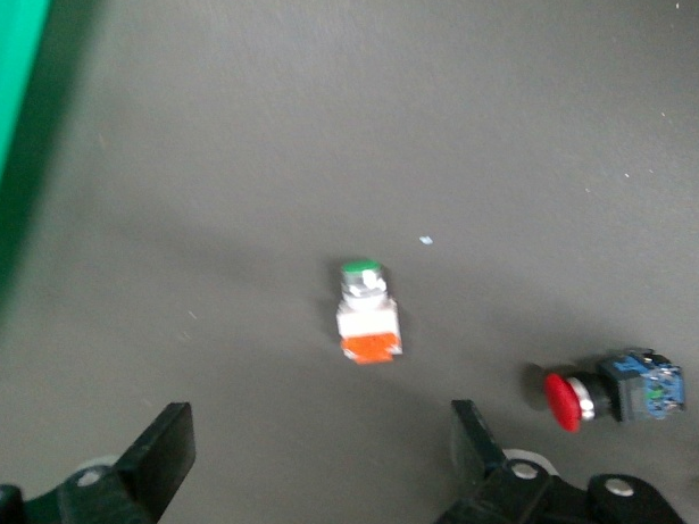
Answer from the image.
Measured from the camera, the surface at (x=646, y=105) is 26.4 cm away.
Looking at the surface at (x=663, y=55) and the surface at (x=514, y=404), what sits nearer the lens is the surface at (x=663, y=55).
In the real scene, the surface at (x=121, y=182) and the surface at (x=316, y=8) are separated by 17.1 cm, point to point.
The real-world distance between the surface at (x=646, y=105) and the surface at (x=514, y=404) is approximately 21.6 cm.
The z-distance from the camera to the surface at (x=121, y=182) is 29.8 cm.
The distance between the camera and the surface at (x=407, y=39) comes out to 26.4 cm.
